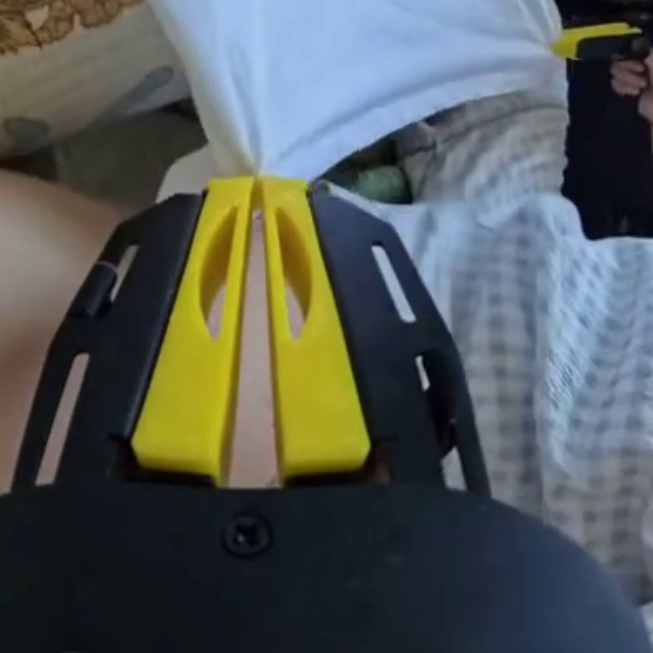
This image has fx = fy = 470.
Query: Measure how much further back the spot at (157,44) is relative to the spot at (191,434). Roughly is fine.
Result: around 190 millimeters
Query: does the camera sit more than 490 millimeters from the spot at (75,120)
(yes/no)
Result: no
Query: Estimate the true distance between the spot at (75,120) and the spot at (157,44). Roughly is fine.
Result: around 83 millimeters
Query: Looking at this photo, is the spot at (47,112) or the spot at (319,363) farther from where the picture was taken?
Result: the spot at (47,112)
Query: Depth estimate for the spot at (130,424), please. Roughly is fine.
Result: around 70 millimeters
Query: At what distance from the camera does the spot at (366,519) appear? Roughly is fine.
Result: around 60 millimeters
